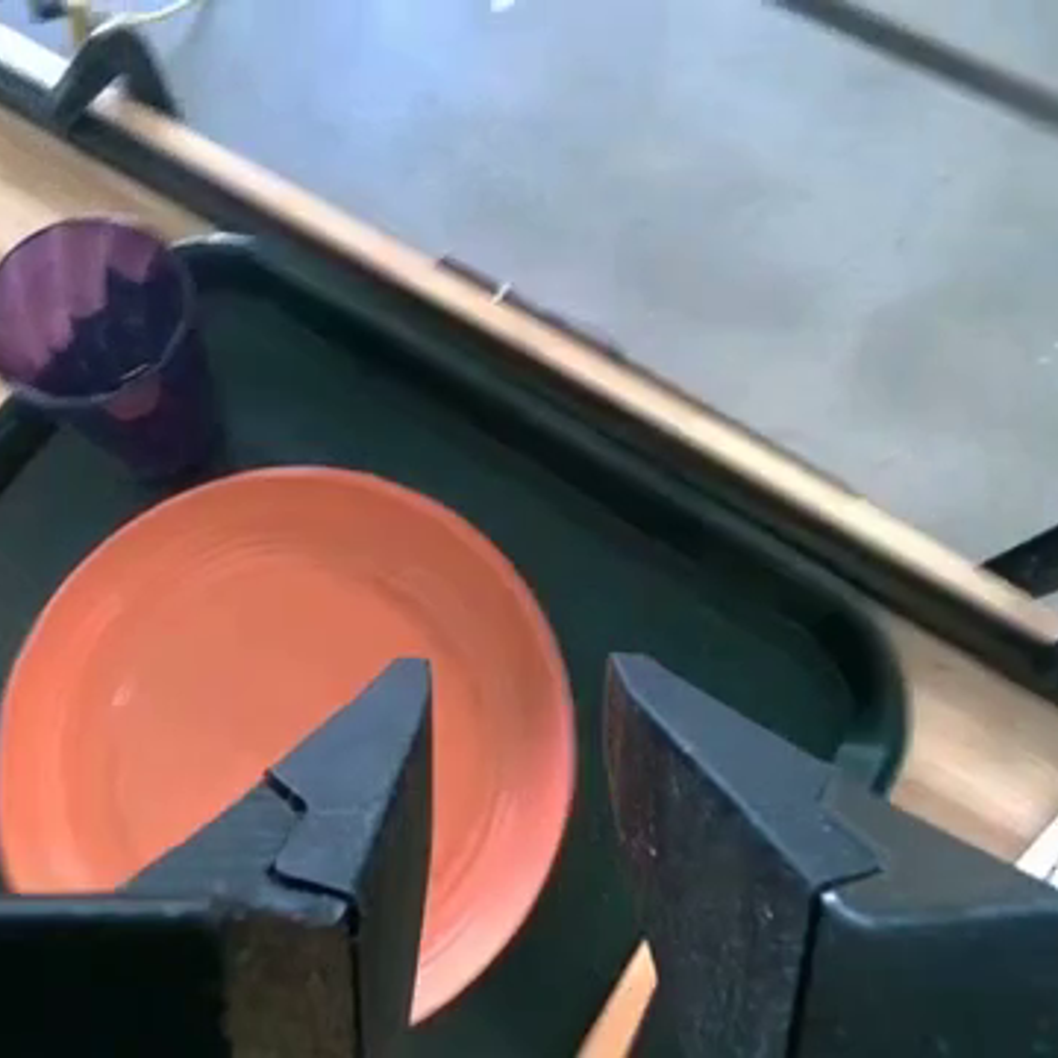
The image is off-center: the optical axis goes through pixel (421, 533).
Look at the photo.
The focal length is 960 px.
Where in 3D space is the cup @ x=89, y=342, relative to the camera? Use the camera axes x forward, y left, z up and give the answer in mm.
(443, 162, 89)
